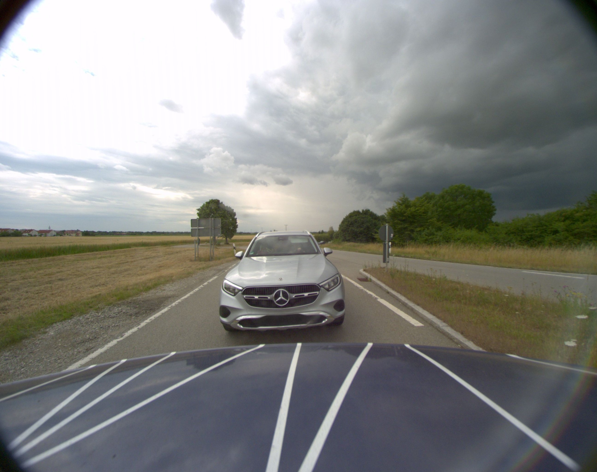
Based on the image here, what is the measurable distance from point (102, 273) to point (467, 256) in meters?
21.5

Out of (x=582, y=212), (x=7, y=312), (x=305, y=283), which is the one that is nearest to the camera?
(x=305, y=283)

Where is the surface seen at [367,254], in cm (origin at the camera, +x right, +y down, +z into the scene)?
(618, 146, 1917)

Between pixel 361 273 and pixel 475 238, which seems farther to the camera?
pixel 475 238

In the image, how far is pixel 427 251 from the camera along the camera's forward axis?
1619 centimetres

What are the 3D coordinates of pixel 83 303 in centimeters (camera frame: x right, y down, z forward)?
(-588, 178, 572)

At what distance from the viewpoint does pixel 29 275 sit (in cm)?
1008

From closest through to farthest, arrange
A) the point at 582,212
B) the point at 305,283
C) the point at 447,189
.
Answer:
the point at 305,283 < the point at 582,212 < the point at 447,189

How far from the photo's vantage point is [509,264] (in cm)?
1174

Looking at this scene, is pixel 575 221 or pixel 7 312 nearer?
pixel 7 312

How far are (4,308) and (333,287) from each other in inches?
334

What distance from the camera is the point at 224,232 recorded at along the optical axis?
130 ft

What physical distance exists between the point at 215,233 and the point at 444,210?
2693 cm

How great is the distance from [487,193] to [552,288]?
2400 centimetres

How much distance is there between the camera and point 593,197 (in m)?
16.6

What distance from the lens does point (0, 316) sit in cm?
473

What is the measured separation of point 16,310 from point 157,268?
7103 millimetres

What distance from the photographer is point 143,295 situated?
6037 millimetres

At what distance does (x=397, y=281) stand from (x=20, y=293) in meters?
12.4

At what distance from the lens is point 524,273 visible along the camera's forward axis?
874cm

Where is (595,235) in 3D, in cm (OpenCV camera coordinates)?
(2167, -23, 1537)

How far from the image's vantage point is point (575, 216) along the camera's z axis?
16.6m

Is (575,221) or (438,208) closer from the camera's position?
(575,221)
